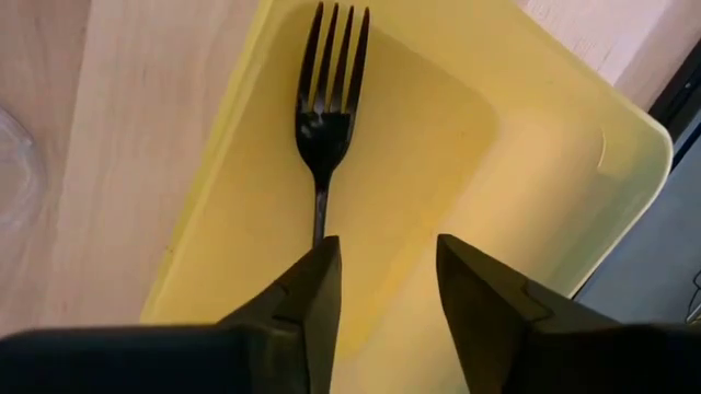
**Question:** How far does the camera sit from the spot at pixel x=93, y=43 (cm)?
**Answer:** 11.0 cm

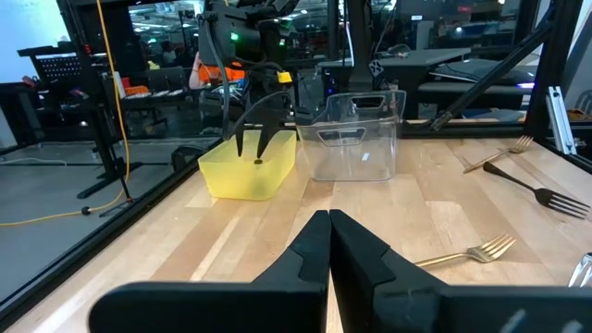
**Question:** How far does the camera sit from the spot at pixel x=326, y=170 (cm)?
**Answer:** 51.7 cm

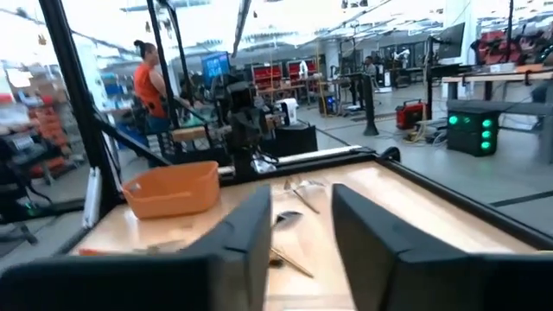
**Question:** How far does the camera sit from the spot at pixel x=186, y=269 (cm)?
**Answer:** 3.5 cm

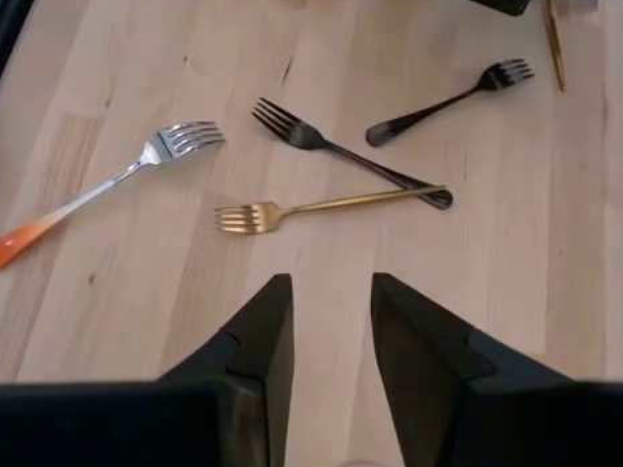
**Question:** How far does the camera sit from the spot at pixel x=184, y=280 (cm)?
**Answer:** 31.9 cm

